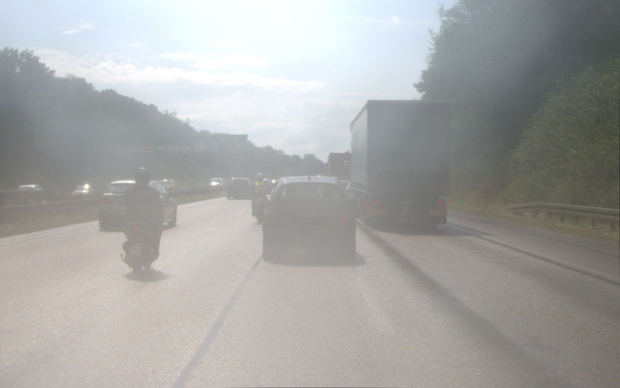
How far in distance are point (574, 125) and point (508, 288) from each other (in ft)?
101

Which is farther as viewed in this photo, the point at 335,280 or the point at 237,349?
the point at 335,280

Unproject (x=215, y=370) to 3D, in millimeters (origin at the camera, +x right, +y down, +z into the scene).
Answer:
(-734, 1423, 8796)

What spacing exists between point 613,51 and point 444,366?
60.6 m

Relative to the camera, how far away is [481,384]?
8.34 meters

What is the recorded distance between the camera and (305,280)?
54.7ft

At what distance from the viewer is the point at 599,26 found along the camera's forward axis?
2634 inches

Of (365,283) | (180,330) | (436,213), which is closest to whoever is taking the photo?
(180,330)

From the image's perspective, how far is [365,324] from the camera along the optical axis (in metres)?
11.6

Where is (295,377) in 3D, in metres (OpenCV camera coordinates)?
(-0.10, 1.44, 8.57)

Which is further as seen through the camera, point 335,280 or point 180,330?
point 335,280

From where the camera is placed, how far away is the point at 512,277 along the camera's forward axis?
1734cm

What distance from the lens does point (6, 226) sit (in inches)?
1119

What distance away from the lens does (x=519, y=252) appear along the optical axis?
23286 mm

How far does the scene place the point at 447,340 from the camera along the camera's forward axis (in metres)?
10.3

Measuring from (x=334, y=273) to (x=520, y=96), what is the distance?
53.3 meters

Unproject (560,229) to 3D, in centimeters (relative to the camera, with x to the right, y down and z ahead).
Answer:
(805, 125, 3526)

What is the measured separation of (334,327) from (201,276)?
591 cm

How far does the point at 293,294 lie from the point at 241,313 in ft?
7.24

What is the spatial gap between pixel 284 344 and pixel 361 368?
1290 mm

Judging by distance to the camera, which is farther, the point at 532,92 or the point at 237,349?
the point at 532,92

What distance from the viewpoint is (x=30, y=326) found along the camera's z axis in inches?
441

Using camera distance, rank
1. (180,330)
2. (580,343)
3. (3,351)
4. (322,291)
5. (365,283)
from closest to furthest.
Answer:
1. (3,351)
2. (580,343)
3. (180,330)
4. (322,291)
5. (365,283)
